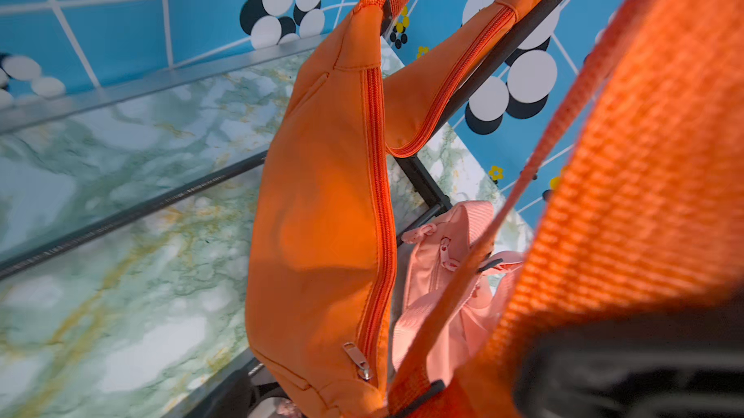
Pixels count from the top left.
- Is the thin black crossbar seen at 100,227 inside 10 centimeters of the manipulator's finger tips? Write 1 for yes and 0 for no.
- 0
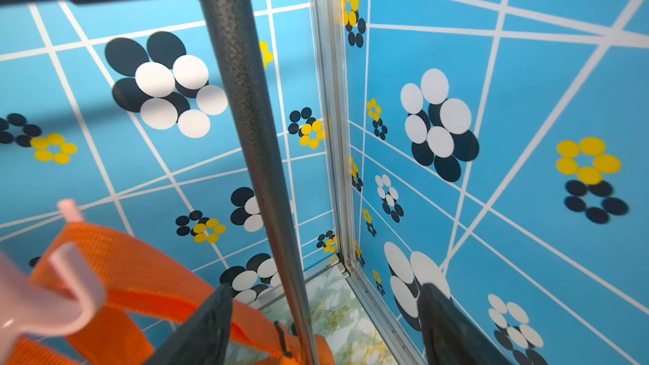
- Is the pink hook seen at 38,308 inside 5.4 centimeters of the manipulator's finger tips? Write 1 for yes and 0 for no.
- 0
